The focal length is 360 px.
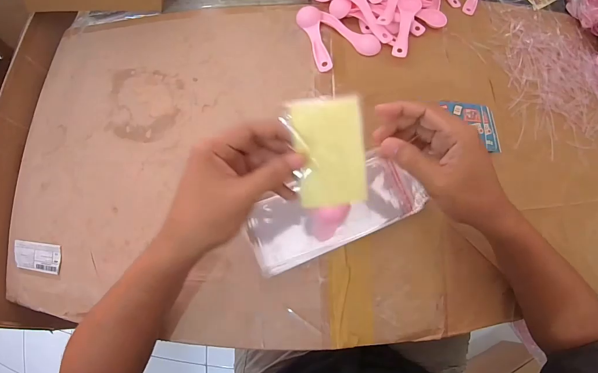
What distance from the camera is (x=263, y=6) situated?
0.483m

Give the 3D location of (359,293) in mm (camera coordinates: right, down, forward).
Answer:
(63, 116, 370)

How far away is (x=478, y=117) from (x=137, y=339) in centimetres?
45.9

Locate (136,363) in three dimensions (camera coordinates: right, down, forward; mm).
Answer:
(-168, 191, 315)

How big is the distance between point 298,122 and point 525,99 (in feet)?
1.144

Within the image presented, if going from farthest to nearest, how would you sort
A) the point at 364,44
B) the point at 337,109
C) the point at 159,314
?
the point at 364,44 > the point at 159,314 > the point at 337,109

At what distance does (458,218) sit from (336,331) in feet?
0.562

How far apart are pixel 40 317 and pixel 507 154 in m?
0.663

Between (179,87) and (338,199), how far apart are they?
0.270 m

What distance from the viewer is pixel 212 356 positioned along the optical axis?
3.763 ft

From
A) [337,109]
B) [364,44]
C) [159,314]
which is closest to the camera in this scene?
[337,109]

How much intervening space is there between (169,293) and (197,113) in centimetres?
22.5

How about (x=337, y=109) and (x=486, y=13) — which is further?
(x=486, y=13)

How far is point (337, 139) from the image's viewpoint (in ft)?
0.955

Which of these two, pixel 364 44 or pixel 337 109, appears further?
pixel 364 44

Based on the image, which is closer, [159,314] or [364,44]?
[159,314]

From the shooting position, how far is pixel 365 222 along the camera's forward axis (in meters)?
0.449

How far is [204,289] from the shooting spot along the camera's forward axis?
0.371 meters

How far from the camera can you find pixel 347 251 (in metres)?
0.380

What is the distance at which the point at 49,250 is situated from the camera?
1.255 ft

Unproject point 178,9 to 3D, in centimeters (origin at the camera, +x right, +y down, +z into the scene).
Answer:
(-19.5, -27.4, 49.2)

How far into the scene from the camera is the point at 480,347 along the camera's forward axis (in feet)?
3.164

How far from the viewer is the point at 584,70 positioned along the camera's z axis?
417 millimetres
